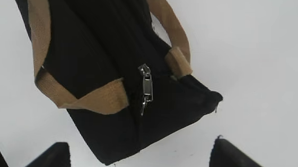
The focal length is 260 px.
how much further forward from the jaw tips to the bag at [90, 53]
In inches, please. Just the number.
5.8

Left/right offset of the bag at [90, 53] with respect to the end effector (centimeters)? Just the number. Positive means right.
-4.5

